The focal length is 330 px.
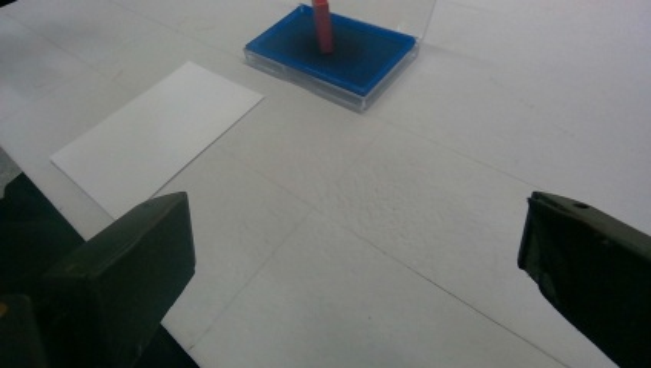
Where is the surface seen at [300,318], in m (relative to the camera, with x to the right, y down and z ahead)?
(-0.013, 0.073, 0.179)

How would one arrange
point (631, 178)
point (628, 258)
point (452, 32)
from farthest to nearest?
point (452, 32)
point (631, 178)
point (628, 258)

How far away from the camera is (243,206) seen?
22.5 cm

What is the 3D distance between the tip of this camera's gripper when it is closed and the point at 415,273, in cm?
9.6

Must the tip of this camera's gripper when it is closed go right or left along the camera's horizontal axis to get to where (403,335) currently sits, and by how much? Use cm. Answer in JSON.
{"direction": "right", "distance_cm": 3.1}

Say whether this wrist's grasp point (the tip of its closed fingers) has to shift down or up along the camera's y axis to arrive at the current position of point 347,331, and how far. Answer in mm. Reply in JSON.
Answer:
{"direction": "down", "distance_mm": 71}

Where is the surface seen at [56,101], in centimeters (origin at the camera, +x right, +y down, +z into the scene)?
(-25.9, -7.9, 31.9)

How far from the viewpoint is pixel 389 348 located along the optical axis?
0.546 ft

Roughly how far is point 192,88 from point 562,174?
30.2 cm

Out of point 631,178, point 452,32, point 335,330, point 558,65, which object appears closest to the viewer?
point 335,330

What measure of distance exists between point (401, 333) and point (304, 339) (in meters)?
0.050

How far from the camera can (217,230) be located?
21.6cm

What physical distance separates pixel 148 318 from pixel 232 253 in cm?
13.7

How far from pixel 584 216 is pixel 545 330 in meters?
0.123

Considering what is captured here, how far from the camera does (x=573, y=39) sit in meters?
0.293

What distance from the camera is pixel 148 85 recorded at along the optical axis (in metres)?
0.319

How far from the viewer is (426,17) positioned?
0.334 m

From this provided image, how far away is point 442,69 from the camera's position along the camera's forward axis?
286 millimetres

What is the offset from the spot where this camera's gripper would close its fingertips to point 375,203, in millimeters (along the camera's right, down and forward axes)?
(24, 6, 104)

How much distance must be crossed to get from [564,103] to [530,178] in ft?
0.271

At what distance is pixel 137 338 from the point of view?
0.221 ft

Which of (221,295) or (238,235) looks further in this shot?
(238,235)

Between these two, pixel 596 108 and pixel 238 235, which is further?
pixel 596 108

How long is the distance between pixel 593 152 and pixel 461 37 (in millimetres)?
154

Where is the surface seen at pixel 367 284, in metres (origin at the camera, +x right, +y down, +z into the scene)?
(0.024, 0.056, 0.186)

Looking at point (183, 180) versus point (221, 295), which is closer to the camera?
point (221, 295)

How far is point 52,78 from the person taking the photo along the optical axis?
34.2cm
